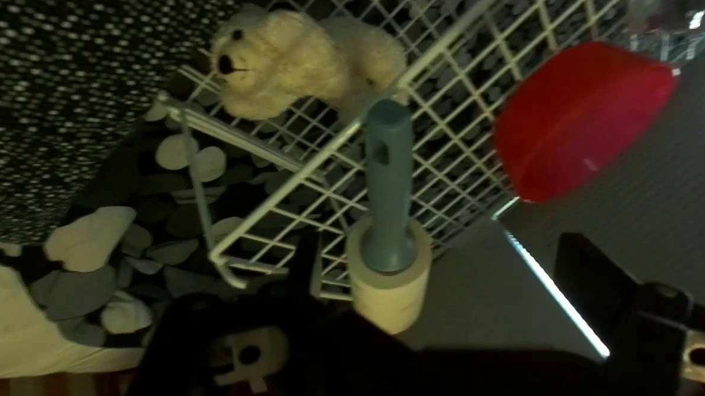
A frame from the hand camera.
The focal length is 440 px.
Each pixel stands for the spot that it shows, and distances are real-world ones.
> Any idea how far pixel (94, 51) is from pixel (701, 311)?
360 millimetres
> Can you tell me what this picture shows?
A dim, tilted view from a gripper shows a pale plush animal on a white wire rack, a red bowl-like object, and a blue-grey handle standing in a pale cylindrical piece, with dark patterned fabric nearby.
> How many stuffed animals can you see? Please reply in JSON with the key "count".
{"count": 1}
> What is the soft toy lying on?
It is lying on a white wire rack.
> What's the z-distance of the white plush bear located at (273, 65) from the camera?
354 millimetres
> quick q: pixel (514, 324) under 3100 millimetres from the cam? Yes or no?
yes
